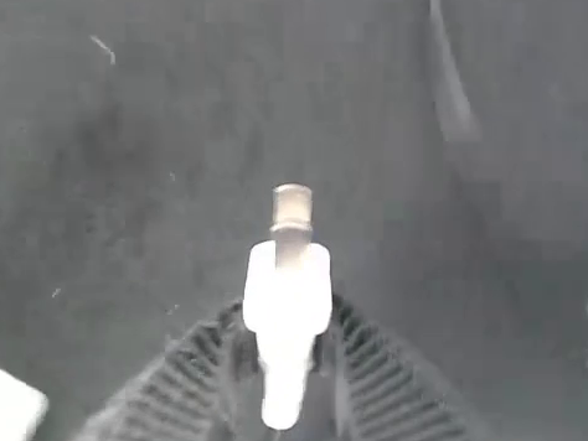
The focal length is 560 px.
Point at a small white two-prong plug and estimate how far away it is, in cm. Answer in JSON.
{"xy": [288, 291], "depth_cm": 11.1}
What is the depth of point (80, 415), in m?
0.18
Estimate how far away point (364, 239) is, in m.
0.18
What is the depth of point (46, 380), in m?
0.18
